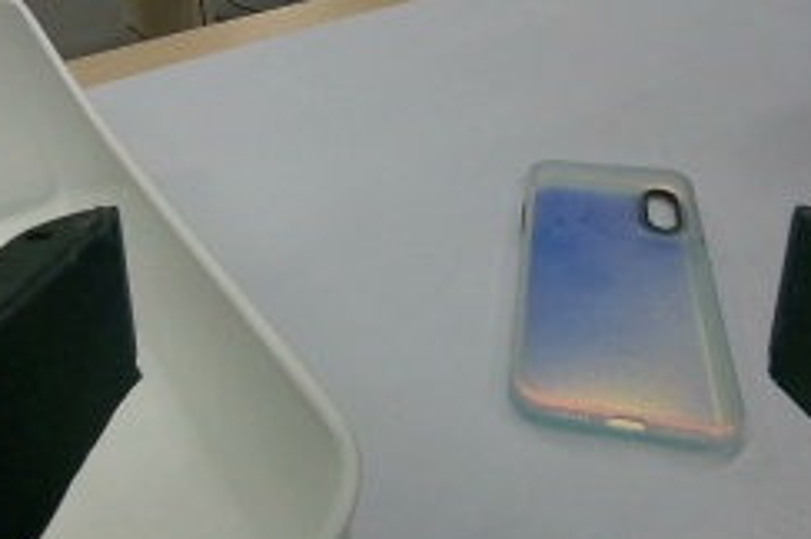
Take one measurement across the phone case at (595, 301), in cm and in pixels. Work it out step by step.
Real size ≈ 7.6 cm
Opposite edges: (521, 296), (720, 310)
Size in the image = √((720 − 521)² + (310 − 296)²) = 199 px
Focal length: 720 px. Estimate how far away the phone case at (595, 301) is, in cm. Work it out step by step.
Distance from the camera = focal length × real size / size in the image = 720 × 7.6 / 199 = 27.5 cm
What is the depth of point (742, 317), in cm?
27.4
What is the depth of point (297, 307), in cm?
27.3
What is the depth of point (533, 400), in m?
0.239
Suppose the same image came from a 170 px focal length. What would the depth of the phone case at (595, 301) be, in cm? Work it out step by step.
Distance from the camera = focal length × real size / size in the image = 170 × 7.6 / 199 = 6.5 cm
